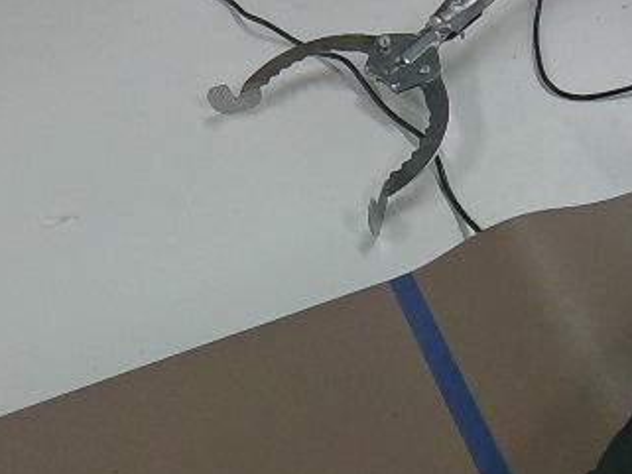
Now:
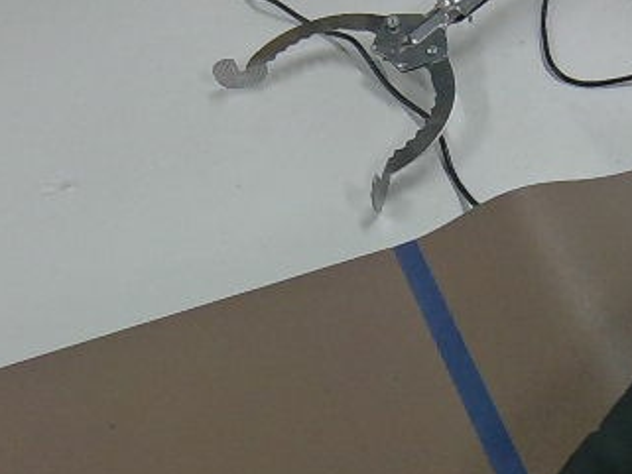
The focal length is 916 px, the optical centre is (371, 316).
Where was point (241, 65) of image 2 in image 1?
[235, 90]
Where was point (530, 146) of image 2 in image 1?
[526, 163]
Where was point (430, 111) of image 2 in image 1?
[424, 131]
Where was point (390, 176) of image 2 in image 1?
[387, 198]
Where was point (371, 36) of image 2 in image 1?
[363, 57]
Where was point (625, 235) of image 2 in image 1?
[620, 262]
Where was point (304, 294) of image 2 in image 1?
[302, 332]
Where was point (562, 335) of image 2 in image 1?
[559, 367]
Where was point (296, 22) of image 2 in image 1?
[289, 44]
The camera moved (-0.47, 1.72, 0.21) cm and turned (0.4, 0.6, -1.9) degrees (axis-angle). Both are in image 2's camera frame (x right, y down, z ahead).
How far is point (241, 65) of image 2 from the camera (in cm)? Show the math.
Same point in image 1: (235, 90)
Lens distortion: small
With the camera's turn undone = (235, 90) rotated by (-0.4, -0.6, 1.9) degrees = (233, 92)
Disparity in y = 92 − 65 = 27 px
Pixels from centre = 92 − 316 = -224 px
Depth = (focal length × move down − pixels from centre × move ahead) ÷ disparity = (916 × 1.72 − (-224) × 0.21) ÷ 27 = (1575.52 − (-47.04)) ÷ 27 = 1622.56 ÷ 27 = 60.1 cm
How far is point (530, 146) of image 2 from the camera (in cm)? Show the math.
Same point in image 1: (526, 163)
Lens distortion: small
With the camera's turn undone = (526, 163) rotated by (-0.4, -0.6, 1.9) degrees = (521, 175)
Disparity in y = 175 − 146 = 29 px
Pixels from centre = 175 − 316 = -141 px
Depth = (focal length × move down − pixels from centre × move ahead) ÷ disparity = (916 × 1.72 − (-141) × 0.21) ÷ 29 = (1575.52 − (-29.61)) ÷ 29 = 1605.13 ÷ 29 = 55.3 cm
